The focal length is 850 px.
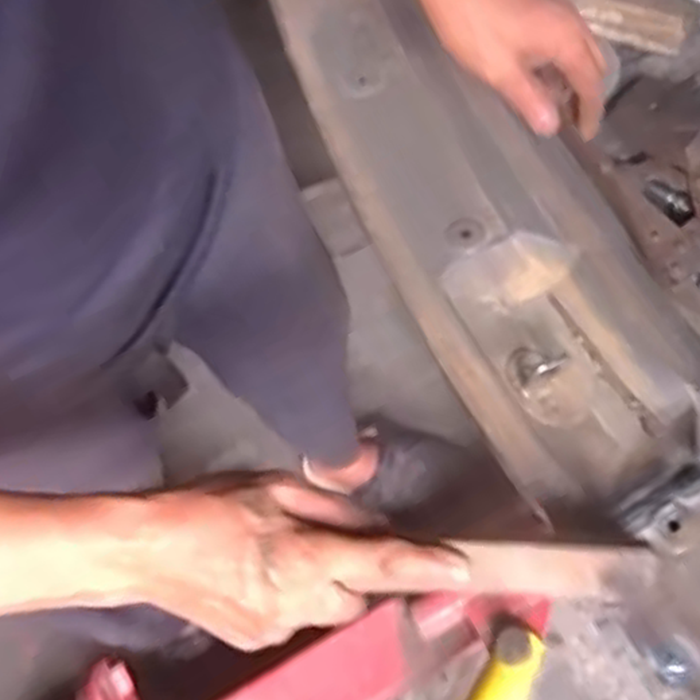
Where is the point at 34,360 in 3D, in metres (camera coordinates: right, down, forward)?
(-0.177, 0.003, 0.525)

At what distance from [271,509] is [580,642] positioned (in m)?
0.85

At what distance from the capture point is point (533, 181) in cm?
63.1

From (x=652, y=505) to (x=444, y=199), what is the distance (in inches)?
10.58

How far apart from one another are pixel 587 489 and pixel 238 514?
0.22 meters

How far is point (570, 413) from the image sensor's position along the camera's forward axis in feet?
1.90

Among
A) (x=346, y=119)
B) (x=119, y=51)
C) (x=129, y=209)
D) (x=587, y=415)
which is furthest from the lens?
(x=346, y=119)

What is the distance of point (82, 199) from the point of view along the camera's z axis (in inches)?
16.10

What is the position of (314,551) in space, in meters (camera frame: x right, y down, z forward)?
(-0.015, 0.101, 0.453)

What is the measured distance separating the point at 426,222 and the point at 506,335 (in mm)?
107

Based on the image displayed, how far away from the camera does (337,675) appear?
1049 mm

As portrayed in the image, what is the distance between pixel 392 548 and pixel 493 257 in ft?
0.79

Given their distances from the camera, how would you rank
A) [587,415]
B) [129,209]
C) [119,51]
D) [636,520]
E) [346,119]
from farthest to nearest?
1. [346,119]
2. [587,415]
3. [636,520]
4. [129,209]
5. [119,51]

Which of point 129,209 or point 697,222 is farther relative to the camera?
point 697,222

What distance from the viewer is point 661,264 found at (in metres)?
0.58

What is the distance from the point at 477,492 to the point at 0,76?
103.7 cm

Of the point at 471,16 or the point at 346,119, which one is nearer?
the point at 471,16

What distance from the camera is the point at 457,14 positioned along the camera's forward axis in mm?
493

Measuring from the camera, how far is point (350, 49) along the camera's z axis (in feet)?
2.35

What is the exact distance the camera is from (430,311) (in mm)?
604

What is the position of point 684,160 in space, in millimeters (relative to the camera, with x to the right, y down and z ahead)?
(248, -140, 593)

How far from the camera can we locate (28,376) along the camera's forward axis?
1.764ft
